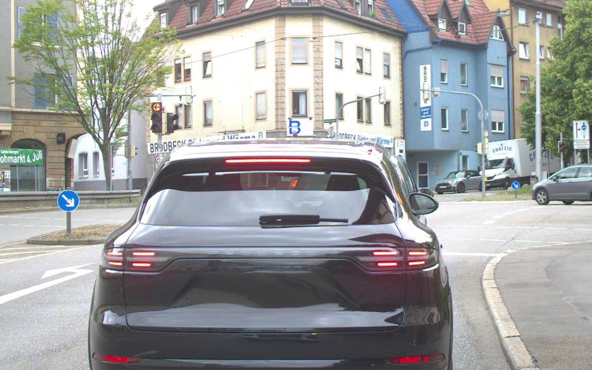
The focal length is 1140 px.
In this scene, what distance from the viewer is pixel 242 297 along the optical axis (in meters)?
5.53

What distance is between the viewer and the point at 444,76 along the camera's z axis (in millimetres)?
77750

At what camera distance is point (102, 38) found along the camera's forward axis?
52.4 meters

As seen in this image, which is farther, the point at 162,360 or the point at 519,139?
the point at 519,139

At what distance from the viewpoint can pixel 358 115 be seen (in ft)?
236

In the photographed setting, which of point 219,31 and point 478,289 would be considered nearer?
point 478,289

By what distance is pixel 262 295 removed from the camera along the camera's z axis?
5641mm

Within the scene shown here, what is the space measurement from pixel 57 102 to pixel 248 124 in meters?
17.5

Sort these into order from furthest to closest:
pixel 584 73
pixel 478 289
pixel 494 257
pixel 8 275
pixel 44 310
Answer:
pixel 584 73
pixel 494 257
pixel 8 275
pixel 478 289
pixel 44 310

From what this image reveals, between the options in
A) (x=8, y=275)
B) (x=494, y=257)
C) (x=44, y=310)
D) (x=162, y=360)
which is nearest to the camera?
(x=162, y=360)

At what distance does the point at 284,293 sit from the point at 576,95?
61.9 m

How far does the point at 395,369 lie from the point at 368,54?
225 feet

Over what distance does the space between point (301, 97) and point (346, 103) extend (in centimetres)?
359

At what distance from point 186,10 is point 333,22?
14152 millimetres

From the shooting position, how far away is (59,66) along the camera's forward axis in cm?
5716

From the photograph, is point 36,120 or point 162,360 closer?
point 162,360

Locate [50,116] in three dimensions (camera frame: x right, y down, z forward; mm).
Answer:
(-12269, -3388, 56777)

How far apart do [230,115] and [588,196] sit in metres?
34.8

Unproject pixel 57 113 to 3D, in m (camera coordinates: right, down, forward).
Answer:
(-11.99, -3.57, 57.03)

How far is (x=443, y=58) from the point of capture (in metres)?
77.8

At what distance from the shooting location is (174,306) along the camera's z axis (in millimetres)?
5617

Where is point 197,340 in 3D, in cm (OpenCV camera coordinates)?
(-50, 78, 572)

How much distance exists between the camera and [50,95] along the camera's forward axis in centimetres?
5683
